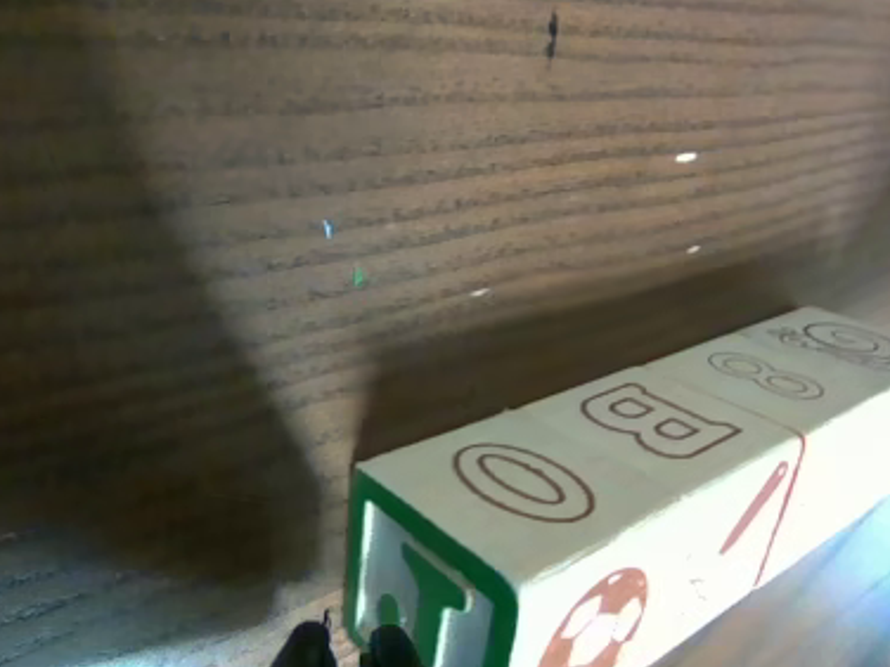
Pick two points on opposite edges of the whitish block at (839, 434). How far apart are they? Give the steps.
True span ≈ 3.8 cm
Edge pixels: (777, 318), (874, 499)
Span in pixels = √((874 − 777)² + (499 − 318)²) = 205 px
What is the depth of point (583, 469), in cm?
9.8
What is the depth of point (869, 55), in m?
0.141
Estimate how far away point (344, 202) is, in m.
0.082
